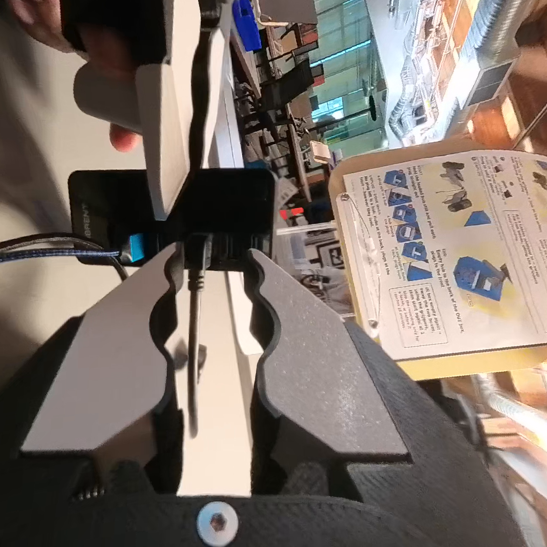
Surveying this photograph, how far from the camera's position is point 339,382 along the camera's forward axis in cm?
8.1

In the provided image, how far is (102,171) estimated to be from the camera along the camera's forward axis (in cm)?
16.5

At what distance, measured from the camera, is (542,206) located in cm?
58.7

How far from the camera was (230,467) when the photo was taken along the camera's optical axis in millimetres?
337

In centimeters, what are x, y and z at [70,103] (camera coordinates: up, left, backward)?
(11.0, 13.3, -21.3)

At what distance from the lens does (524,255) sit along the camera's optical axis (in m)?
0.541

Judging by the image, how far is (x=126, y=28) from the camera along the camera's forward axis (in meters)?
0.135

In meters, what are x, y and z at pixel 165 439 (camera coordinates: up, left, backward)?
(-0.035, 0.023, -0.070)

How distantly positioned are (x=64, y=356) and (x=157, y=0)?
0.424 feet

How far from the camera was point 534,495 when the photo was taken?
556.4 centimetres

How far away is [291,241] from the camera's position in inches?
84.41

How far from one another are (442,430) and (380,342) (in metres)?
0.445

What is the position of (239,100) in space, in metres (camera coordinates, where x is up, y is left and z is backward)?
(2.413, 0.530, -4.978)

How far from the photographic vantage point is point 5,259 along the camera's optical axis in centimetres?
12.2
